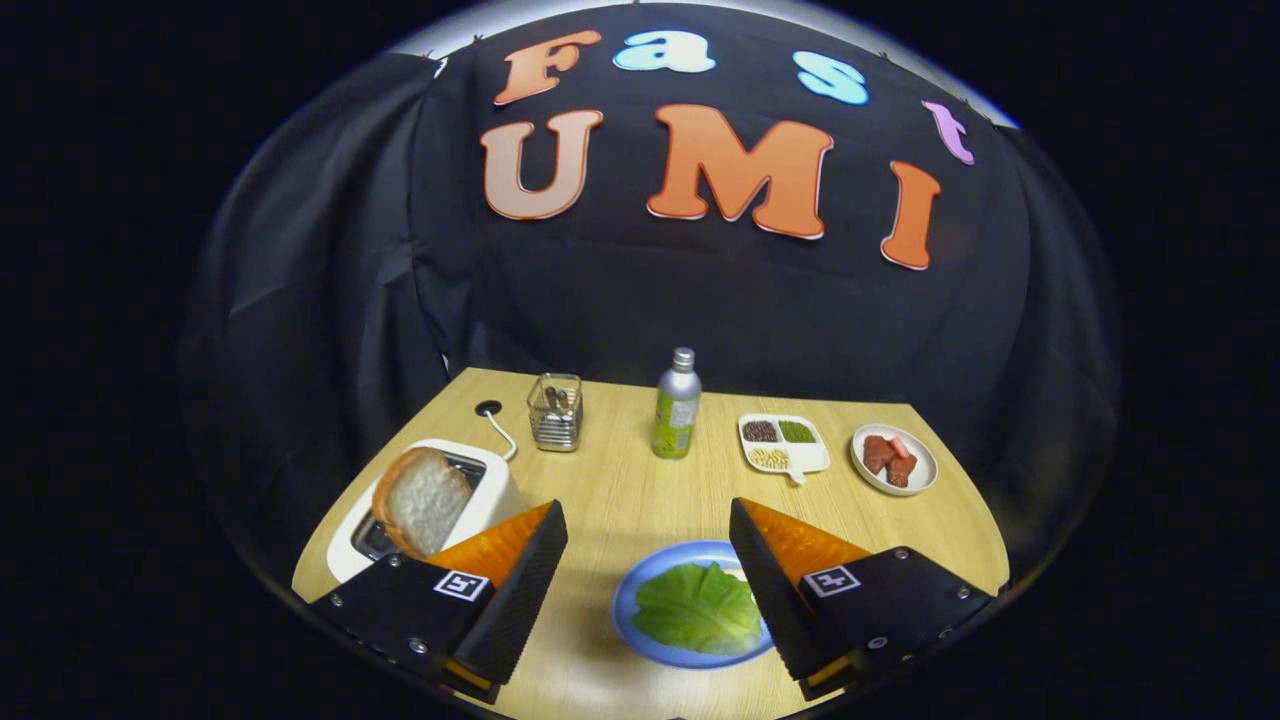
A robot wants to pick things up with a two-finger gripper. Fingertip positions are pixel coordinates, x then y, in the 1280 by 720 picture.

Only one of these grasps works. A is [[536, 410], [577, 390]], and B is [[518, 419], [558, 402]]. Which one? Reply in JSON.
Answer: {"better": "B", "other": "off_balance"}

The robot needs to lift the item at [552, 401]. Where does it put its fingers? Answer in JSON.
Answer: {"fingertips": [[525, 402], [581, 404]]}

